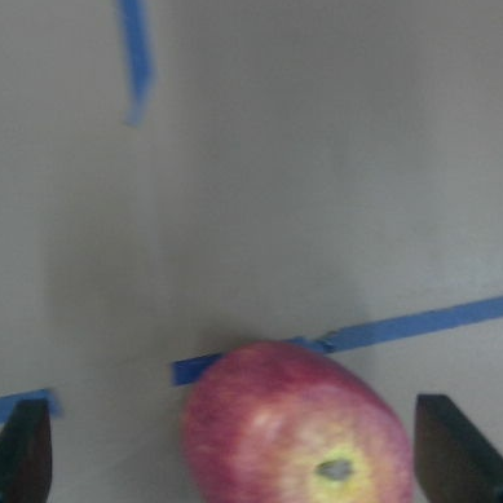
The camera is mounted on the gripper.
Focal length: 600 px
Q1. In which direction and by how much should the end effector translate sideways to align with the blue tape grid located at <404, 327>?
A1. 8.7 cm right.

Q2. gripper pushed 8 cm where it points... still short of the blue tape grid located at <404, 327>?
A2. Yes.

